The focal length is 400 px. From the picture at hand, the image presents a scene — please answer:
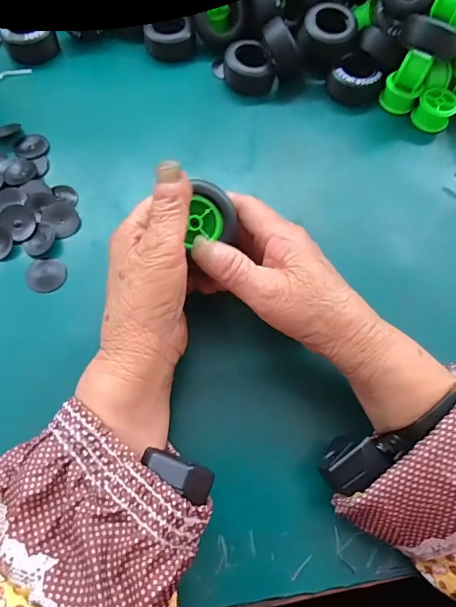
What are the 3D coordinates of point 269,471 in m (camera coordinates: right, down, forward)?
(0.027, 0.110, 0.259)

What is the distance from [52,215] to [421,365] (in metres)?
0.281

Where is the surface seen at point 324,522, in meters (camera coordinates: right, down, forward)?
(0.059, 0.135, 0.244)

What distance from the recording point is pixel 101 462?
187mm

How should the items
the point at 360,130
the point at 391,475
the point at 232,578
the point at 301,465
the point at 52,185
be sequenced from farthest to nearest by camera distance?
the point at 360,130, the point at 52,185, the point at 301,465, the point at 232,578, the point at 391,475

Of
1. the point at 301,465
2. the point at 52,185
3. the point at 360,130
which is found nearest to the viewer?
the point at 301,465

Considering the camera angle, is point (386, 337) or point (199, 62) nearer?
point (386, 337)

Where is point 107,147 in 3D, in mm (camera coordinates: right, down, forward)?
(-107, -138, 353)

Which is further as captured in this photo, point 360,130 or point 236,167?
point 360,130

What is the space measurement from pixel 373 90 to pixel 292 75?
0.078 meters

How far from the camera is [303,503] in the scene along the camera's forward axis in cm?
24.9

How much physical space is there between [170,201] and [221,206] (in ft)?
0.111

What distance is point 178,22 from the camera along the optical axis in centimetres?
38.7

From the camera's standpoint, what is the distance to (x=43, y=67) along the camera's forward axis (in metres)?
0.382

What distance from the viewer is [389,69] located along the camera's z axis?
365 mm

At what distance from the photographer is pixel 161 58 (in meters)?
0.391

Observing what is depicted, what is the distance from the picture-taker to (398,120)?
1.235 ft

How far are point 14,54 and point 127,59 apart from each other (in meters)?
0.105

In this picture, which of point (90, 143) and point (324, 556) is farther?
point (90, 143)

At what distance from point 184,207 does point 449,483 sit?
0.195 meters

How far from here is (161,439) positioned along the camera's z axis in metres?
0.225

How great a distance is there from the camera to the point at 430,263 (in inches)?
14.51

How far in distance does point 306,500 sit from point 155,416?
0.368 ft
